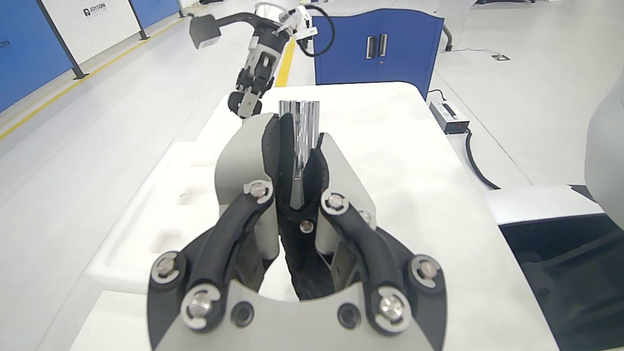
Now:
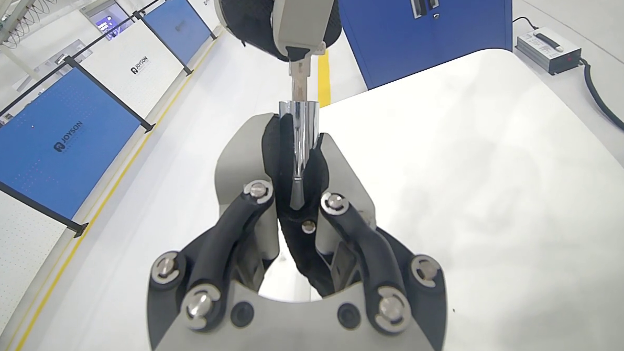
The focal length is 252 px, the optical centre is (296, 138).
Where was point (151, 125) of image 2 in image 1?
[83, 74]
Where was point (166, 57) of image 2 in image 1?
[125, 13]
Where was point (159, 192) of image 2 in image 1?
[76, 141]
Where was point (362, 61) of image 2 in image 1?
[319, 76]
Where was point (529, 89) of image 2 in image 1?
[418, 107]
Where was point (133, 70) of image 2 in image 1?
[86, 12]
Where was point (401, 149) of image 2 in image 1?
[336, 121]
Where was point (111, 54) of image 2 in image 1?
out of view
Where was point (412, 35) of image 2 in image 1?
[360, 70]
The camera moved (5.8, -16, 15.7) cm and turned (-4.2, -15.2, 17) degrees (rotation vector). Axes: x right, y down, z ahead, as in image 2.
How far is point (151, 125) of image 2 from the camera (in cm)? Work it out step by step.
Same point in image 1: (83, 74)
Lens distortion: too large to triangulate
Estimated depth ≈ 337.0 cm
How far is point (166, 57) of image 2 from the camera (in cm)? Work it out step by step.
Same point in image 1: (125, 13)
Lens distortion: too large to triangulate
Estimated depth ≈ 393.8 cm
